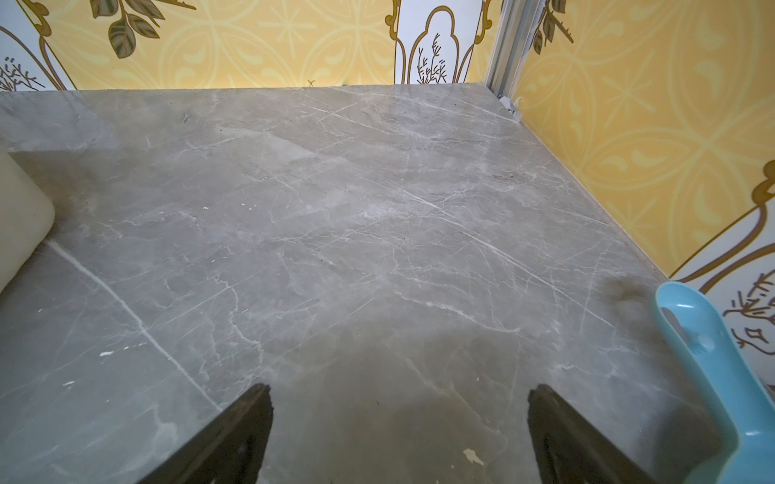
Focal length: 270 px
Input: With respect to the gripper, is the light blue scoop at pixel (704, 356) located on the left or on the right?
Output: Easy: right.
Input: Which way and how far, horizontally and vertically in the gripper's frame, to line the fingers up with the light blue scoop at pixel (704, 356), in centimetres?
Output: The gripper should go 17.4 centimetres right and 3.3 centimetres down.
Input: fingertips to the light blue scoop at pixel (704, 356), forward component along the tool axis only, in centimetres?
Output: 4.9 centimetres from the fingertips.
